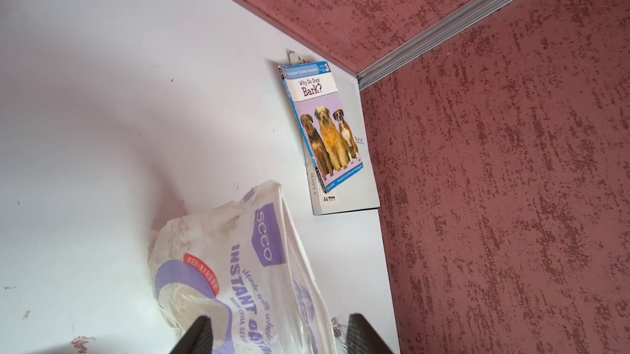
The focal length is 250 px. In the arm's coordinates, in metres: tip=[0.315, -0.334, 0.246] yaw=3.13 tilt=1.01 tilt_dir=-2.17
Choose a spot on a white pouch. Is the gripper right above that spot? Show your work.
White pouch: at (228, 265)
Spot straight below the gripper: (134, 292)
Gap right in the image ≈ 0.019 m
Gap up in the image ≈ 0.022 m
Image right, in the arm's axes = (cos(yaw), sin(yaw)) = (cos(3.13), sin(3.13)) = (-1.000, 0.012)
Image up, in the arm's axes = (-sin(yaw), cos(yaw)) = (-0.012, -1.000)
Move = gap right × image right + gap up × image up = 0.019 × (-1.000, 0.012) + 0.022 × (-0.012, -1.000) = (-0.019, -0.022) m
Target = tip + move = (0.315, -0.334) + (-0.019, -0.022) = (0.296, -0.356) m
Distance to move = √((-0.019)² + (-0.022)²) = 0.029 m
Lined up (within 0.02 m)? 0.029 ≥ 0.02, so no
